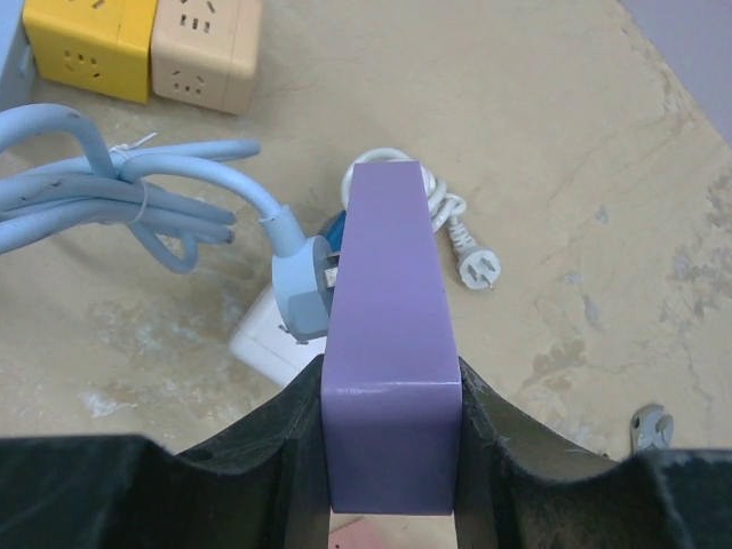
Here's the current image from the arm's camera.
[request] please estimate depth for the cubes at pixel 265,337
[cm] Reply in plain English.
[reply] From the viewpoint of this photo, the cubes at pixel 265,337 is 30.8 cm away.
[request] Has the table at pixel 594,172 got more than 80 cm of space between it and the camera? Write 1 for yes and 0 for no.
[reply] 0
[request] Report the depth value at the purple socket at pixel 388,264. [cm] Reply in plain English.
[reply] The purple socket at pixel 388,264 lies at roughly 14.7 cm from the camera.
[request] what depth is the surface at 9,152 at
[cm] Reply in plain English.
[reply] The distance between the lens and the surface at 9,152 is 32.5 cm.
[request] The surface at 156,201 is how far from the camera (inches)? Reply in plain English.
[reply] Looking through the camera, the surface at 156,201 is about 7.3 in away.
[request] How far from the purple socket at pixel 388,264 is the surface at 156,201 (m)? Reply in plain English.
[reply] The 3D distance between the surface at 156,201 and the purple socket at pixel 388,264 comes to 0.093 m.
